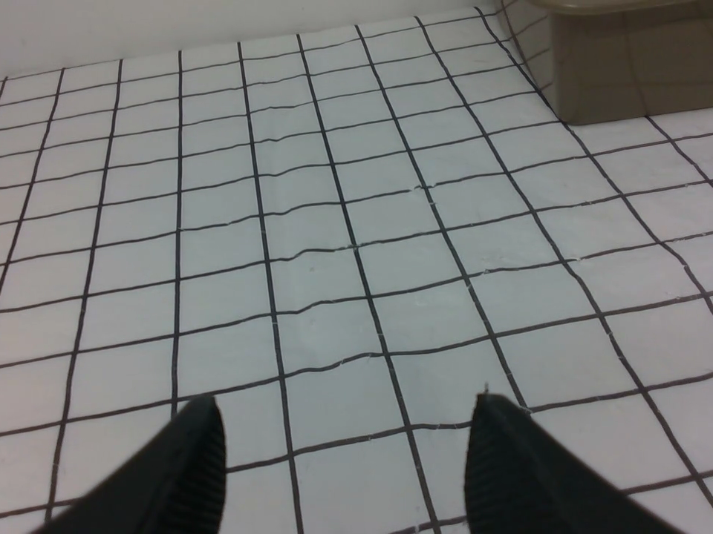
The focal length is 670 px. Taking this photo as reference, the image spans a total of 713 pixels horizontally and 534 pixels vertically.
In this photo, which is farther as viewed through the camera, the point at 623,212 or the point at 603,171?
the point at 603,171

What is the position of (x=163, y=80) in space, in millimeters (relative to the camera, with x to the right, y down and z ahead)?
(-148, -143, 512)

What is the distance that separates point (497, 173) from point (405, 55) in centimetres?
16.3

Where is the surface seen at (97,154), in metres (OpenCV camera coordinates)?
(-0.173, -0.075, 0.444)

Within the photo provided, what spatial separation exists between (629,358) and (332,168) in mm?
203

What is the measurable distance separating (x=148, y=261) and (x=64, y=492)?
135mm

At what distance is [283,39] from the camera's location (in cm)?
54.5

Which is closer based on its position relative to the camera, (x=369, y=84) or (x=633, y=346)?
(x=633, y=346)

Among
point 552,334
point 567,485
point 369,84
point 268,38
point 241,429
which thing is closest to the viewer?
point 567,485

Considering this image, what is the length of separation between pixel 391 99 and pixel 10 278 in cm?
26.5

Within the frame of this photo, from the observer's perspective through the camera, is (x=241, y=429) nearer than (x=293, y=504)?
No

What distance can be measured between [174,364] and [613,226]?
0.747 feet

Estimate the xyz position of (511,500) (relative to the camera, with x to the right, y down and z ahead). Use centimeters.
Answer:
(2.2, 3.3, 9.6)

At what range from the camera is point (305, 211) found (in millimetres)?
380

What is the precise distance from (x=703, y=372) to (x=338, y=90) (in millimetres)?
303

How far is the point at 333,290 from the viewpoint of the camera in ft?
1.09

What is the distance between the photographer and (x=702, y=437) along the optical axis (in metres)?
0.26

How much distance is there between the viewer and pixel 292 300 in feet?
1.08

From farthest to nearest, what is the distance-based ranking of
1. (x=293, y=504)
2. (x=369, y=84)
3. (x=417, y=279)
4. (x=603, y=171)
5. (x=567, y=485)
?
1. (x=369, y=84)
2. (x=603, y=171)
3. (x=417, y=279)
4. (x=293, y=504)
5. (x=567, y=485)

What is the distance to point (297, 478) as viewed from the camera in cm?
25.8

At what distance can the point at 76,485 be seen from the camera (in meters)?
0.26

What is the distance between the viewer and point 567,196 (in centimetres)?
36.9

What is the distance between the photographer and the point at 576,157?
0.39 metres
